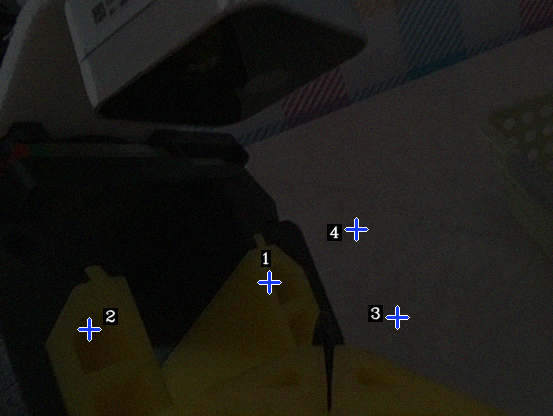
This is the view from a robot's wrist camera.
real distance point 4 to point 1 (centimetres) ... 34
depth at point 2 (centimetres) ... 11
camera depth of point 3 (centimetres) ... 39
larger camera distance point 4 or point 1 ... point 4
